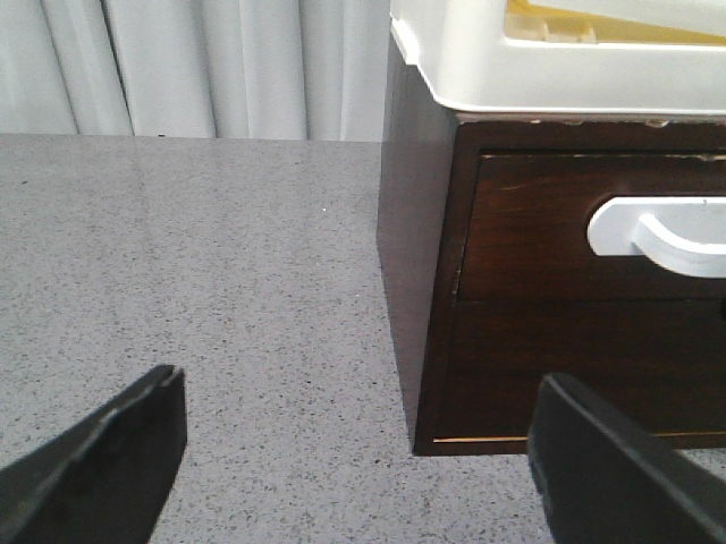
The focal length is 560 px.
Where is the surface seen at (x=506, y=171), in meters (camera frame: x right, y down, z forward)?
(0.061, -0.034, 0.241)

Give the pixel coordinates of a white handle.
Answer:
(668, 232)

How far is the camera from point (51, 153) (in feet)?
2.241

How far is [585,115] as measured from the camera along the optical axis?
0.237 metres

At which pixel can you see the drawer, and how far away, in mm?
(533,226), 256 mm

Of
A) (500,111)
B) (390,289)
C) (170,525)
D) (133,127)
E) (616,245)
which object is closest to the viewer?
(500,111)

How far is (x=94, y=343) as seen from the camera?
41.0cm

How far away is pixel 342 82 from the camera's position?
702 mm

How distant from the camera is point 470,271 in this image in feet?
0.879

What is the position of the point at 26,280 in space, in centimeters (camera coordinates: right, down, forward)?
(-28.2, 2.6, 47.2)

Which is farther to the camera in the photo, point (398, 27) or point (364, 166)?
point (364, 166)

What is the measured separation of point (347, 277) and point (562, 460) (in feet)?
1.292

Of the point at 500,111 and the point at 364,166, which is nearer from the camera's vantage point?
the point at 500,111

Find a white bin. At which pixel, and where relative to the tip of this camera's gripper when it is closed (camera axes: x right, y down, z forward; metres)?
(546, 68), offset (0.074, -0.107, 0.112)

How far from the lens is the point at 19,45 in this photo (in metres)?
0.667

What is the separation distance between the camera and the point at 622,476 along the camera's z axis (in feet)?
0.269

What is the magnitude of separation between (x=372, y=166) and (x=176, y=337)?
35.4cm

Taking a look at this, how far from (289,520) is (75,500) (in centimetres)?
25.8

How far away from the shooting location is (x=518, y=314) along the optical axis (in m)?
0.284

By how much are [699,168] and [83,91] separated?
2.271 ft
